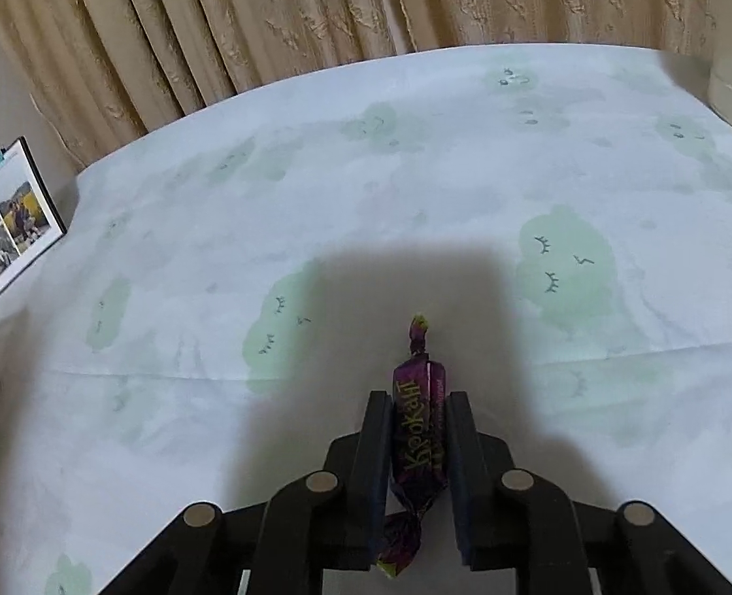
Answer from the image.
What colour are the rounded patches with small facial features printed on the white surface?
Pale green
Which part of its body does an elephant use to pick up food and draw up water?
An elephant uses its trunk to pick up food and draw up water.
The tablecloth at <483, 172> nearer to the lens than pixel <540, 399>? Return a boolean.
False
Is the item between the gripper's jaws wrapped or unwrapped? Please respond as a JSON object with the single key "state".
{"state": "wrapped"}
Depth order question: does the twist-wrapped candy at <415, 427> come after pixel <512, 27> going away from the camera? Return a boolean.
False
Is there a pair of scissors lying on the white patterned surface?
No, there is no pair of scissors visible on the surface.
